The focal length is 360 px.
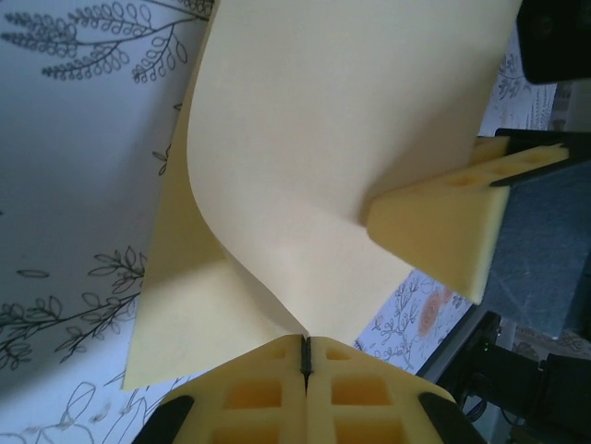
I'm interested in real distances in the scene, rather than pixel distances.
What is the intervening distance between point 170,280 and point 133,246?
16 mm

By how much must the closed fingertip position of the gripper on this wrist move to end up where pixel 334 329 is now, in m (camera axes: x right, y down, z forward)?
(0.013, 0.009, 0.053)

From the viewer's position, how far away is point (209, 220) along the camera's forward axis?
106mm

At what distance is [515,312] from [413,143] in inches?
2.39

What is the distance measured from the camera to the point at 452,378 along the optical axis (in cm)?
38.1

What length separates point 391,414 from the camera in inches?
2.26

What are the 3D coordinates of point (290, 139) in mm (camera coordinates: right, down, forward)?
(-2, -24, 105)

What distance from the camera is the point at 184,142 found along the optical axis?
3.86 inches

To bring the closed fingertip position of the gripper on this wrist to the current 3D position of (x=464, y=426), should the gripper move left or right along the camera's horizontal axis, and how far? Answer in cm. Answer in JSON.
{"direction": "right", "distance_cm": 2.3}

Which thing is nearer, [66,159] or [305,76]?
[66,159]

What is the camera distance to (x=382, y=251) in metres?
0.139

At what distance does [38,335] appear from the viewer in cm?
8.3

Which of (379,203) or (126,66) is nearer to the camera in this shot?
(126,66)

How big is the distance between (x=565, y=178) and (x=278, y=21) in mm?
88

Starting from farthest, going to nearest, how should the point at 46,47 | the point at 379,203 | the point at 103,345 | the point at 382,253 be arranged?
1. the point at 382,253
2. the point at 379,203
3. the point at 103,345
4. the point at 46,47

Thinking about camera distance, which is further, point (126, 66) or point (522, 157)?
point (522, 157)

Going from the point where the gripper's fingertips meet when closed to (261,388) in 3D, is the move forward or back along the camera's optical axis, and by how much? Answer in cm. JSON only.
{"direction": "back", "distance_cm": 2.3}

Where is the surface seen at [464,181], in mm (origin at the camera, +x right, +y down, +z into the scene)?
(52, -13, 111)

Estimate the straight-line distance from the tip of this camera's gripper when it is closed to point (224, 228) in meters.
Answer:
0.043

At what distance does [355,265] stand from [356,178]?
35mm

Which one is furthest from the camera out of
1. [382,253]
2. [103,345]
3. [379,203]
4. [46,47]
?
[382,253]

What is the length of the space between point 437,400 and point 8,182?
9.2 centimetres

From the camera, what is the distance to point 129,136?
0.088 metres

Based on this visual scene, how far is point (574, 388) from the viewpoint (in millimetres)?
339

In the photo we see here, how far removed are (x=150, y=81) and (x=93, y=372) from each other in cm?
7.7

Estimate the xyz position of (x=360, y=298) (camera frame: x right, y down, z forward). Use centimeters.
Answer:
(2.5, 3.1, 14.6)

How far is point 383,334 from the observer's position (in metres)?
0.230
